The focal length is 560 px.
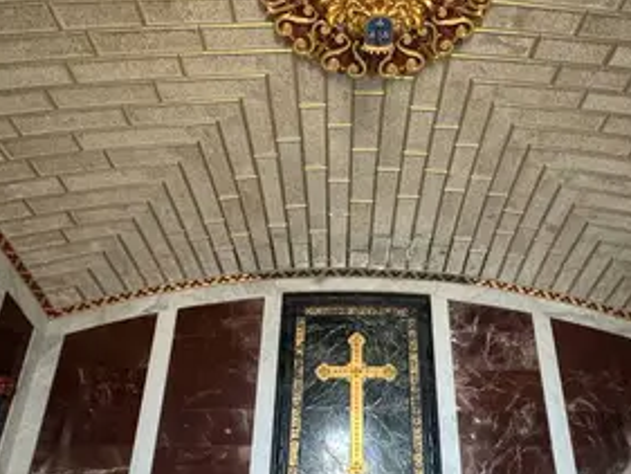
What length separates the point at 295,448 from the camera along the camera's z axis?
226 inches

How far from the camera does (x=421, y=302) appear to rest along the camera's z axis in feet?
21.2

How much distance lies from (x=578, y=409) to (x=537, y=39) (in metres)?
4.08

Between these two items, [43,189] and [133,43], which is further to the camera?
[43,189]

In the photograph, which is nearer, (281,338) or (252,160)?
(252,160)

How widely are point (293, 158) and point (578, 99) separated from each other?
233 centimetres

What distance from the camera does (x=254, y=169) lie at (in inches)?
197

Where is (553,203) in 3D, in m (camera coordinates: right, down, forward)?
(2.24, -0.31, 5.10)

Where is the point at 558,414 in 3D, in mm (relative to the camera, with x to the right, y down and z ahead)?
(2634, 1918, 5808)

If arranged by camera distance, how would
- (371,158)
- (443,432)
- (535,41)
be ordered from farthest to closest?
(443,432) → (371,158) → (535,41)

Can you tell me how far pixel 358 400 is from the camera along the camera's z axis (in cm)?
589

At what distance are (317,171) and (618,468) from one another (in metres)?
4.38

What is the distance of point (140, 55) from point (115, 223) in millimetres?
2006

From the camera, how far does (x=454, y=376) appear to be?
6.03 meters

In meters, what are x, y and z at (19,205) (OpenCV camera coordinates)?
(-2.58, -0.27, 5.23)

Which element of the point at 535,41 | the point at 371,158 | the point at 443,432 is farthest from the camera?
the point at 443,432

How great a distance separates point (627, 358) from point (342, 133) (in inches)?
169

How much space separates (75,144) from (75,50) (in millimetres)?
929

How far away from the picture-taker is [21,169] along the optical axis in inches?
191

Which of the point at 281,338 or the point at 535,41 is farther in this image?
the point at 281,338

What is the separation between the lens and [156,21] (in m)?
3.79

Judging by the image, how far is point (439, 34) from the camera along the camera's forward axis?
375 cm

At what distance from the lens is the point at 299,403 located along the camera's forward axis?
5938 millimetres
